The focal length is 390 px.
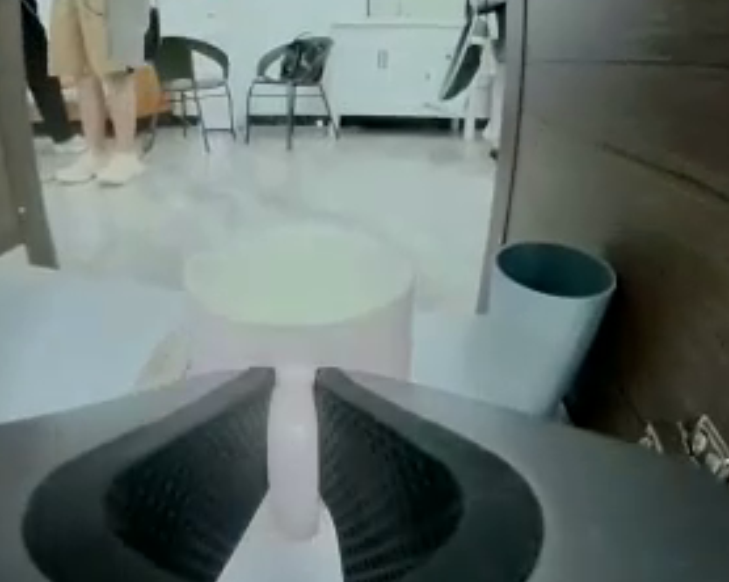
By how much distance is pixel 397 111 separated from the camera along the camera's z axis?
2442 mm

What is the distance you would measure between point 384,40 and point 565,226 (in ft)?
7.84

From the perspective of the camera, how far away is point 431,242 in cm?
117.0

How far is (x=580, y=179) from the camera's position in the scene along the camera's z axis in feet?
0.96

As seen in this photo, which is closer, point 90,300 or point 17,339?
point 17,339

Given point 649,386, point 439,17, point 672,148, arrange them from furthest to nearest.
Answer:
1. point 439,17
2. point 649,386
3. point 672,148

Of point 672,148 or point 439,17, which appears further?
point 439,17

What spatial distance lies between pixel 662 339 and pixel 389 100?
253.0 cm

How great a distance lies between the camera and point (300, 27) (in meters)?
2.50

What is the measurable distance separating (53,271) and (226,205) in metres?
1.00

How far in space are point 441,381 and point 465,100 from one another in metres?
2.51

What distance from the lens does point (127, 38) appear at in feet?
0.79

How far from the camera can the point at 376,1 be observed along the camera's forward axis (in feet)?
8.26

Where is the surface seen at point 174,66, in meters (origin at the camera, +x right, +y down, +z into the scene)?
(-1.052, -1.203, 1.795)

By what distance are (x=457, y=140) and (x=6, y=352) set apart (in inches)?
100.44

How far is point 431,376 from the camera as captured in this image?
0.35m

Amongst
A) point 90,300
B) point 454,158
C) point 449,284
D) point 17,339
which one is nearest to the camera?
point 17,339

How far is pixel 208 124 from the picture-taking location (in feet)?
8.69

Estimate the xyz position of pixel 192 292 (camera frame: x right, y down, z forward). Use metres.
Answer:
(-0.051, 0.002, 0.114)

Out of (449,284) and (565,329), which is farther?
(449,284)

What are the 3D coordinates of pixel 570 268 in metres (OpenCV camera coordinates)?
(0.151, -0.011, 0.285)

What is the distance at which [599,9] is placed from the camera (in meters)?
0.22

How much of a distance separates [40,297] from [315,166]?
5.216 ft
